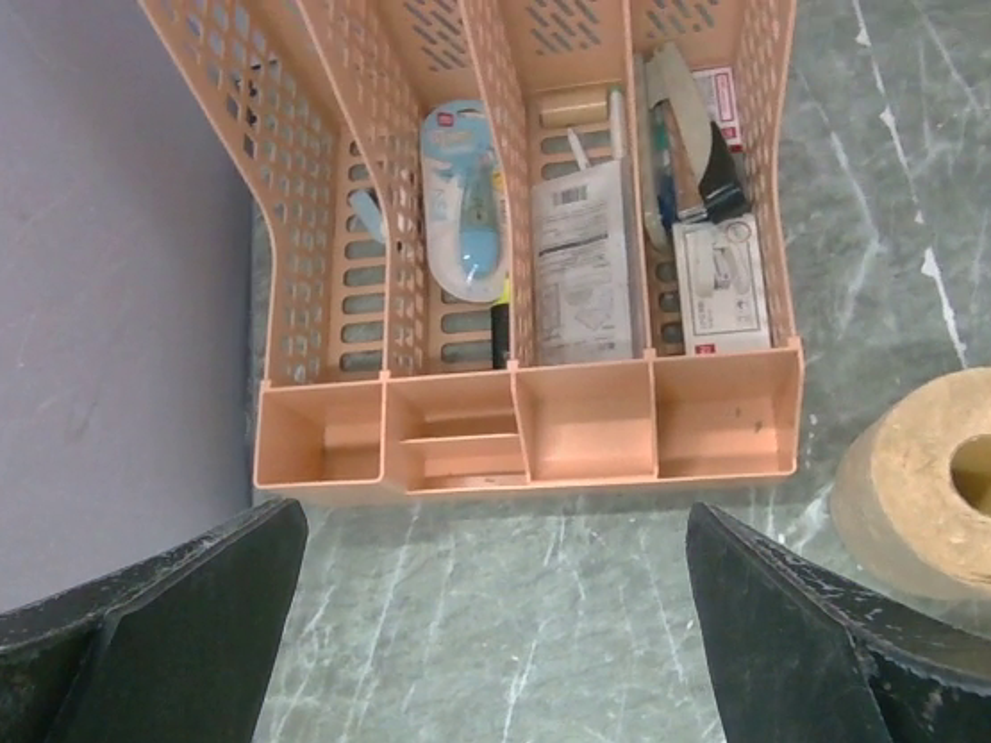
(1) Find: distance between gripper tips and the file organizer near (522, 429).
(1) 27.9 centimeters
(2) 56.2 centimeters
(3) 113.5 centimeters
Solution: (1)
